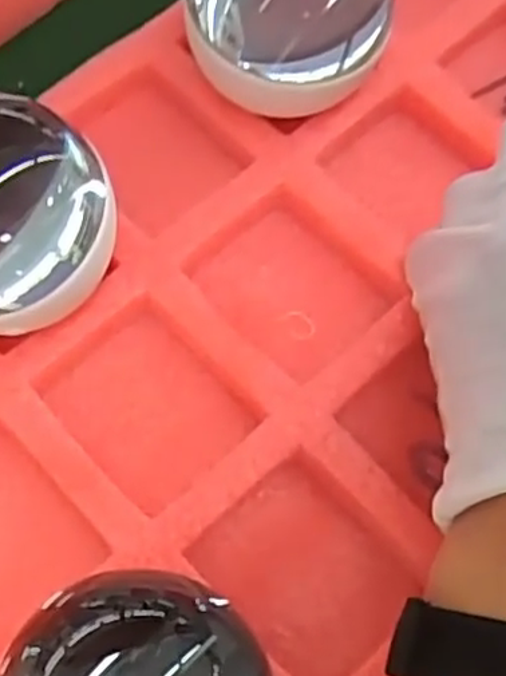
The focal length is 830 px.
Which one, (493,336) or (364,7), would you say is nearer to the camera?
(493,336)

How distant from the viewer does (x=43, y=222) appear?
0.28 metres

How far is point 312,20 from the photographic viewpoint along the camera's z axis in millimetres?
315

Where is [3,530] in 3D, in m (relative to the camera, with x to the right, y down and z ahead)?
(-0.086, 0.066, 0.277)

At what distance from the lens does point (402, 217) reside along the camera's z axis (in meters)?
0.33

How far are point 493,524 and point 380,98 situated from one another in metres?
0.19

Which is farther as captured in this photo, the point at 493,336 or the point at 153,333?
the point at 153,333

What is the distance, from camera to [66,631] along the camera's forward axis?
21.7 cm

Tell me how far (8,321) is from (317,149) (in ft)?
0.46

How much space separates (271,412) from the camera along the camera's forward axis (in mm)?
288

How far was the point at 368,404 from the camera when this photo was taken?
30.6 centimetres

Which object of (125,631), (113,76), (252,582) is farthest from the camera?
(113,76)

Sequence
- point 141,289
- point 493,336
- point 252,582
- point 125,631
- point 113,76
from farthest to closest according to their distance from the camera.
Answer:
point 113,76, point 141,289, point 252,582, point 493,336, point 125,631

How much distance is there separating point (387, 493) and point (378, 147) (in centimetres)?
14.5

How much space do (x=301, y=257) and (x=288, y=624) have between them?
14.0cm

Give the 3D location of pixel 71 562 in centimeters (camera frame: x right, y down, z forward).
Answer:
(-6.1, 7.6, 27.2)

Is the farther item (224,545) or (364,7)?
(364,7)

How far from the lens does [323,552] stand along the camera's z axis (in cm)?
28.0

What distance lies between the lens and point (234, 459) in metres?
0.28

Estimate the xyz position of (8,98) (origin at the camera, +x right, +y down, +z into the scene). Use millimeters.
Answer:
(-78, -76, 272)

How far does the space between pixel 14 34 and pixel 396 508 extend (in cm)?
27.8

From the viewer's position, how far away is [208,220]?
1.043ft

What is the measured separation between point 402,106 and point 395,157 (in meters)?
0.02
